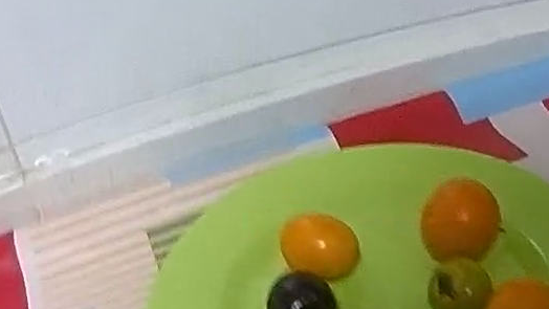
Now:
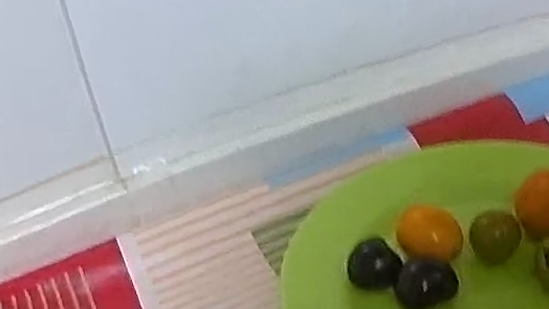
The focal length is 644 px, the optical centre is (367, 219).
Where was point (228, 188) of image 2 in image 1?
[131, 183]
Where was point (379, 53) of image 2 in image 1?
[302, 44]
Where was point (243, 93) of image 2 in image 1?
[149, 84]
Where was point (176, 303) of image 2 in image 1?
[60, 303]
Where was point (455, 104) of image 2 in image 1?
[386, 101]
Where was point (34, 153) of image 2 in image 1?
out of view
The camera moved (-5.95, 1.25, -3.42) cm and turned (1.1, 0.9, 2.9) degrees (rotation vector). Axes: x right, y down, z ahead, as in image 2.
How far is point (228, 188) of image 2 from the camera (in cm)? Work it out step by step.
In image 1: (131, 183)
Lens distortion: too large to triangulate
Depth by eye ~ 39.3 cm
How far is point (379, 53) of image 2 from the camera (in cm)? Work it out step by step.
In image 1: (302, 44)
Lens distortion: too large to triangulate
Depth by eye ~ 42.1 cm
